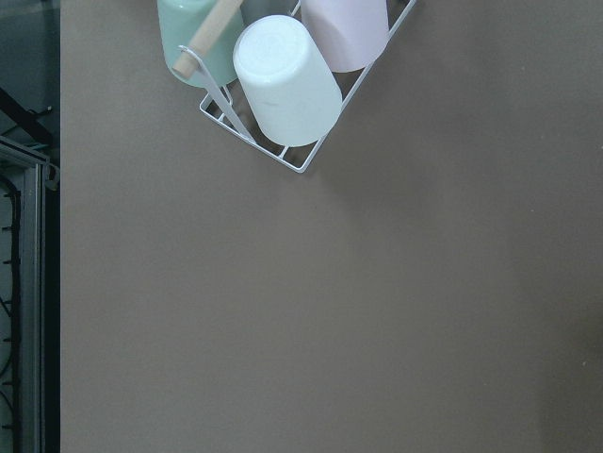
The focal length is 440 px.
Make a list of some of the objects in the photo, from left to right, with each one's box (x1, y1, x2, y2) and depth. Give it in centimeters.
mint green cup: [157, 0, 244, 88], 32.3 cm
white wire rack: [180, 0, 416, 174], 36.7 cm
white cup: [234, 15, 342, 146], 31.1 cm
light pink cup: [301, 0, 389, 73], 33.8 cm

